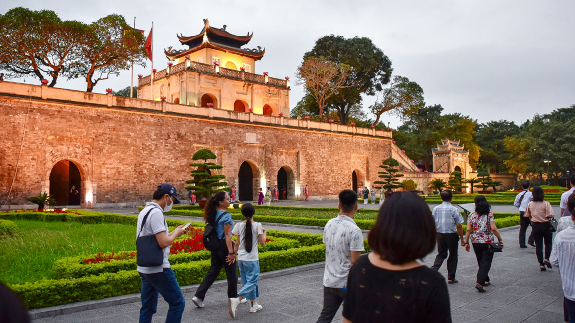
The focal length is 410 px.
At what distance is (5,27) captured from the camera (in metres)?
21.9

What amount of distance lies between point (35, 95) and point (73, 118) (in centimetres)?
194

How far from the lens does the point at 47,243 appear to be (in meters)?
8.13

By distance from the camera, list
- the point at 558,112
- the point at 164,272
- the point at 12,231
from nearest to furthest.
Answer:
the point at 164,272
the point at 12,231
the point at 558,112

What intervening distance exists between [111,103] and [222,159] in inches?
296

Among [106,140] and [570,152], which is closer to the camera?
[106,140]

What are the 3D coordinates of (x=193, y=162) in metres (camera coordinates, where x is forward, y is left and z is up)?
(25.11, 5.78, -0.06)

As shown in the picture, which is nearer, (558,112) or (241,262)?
(241,262)

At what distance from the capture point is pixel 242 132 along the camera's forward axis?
90.0 feet

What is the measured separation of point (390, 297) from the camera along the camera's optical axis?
71.4 inches

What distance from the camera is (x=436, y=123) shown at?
4858cm

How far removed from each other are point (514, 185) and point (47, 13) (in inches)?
1764

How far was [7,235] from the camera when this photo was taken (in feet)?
30.9

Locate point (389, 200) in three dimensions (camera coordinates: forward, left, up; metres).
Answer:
(2.00, -0.50, -0.19)

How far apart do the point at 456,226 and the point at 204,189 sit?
15118 mm

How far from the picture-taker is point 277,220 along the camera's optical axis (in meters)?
14.0

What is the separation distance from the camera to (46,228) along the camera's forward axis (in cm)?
1154

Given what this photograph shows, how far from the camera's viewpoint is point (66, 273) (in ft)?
18.7

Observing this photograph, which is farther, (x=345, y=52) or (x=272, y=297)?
(x=345, y=52)

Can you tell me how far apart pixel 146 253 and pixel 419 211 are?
2.64m

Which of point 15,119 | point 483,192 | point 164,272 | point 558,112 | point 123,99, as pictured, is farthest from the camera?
point 558,112

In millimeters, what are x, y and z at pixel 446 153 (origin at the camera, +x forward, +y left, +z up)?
(38063, -14697, 779)

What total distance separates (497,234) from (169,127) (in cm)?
2129
